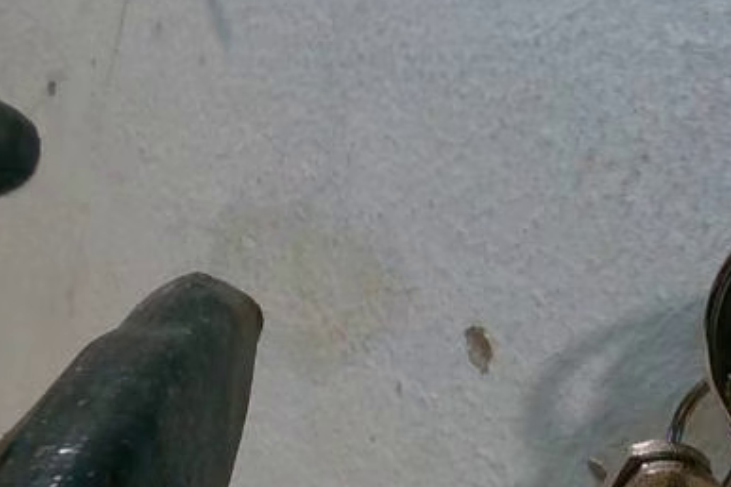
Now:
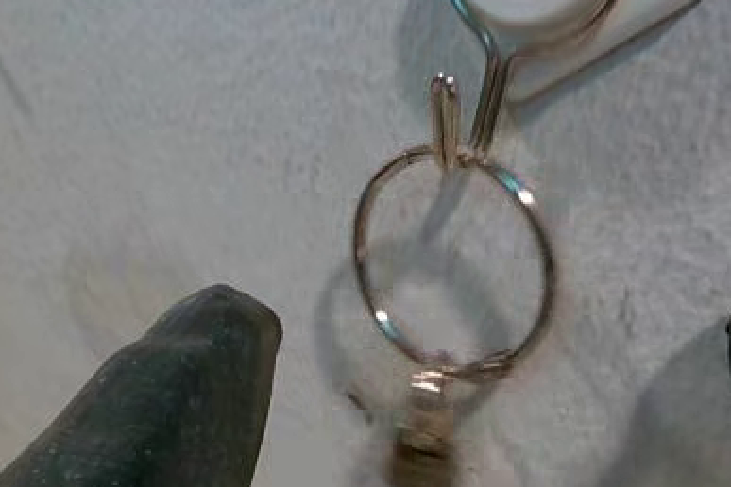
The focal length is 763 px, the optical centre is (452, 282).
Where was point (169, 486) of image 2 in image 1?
on the gripper
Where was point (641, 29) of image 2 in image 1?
out of view
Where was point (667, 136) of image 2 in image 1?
out of view
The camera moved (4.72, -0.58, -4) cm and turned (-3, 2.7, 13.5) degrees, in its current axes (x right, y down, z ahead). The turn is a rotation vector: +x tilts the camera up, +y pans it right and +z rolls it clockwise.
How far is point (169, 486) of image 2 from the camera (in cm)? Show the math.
Match in image 1: it moves with the camera, so can't triangulate
Estimated depth ≈ 6.6 cm
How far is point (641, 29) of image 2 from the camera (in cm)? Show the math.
Match in image 1: out of view, so can't triangulate
Estimated depth ≈ 11.1 cm
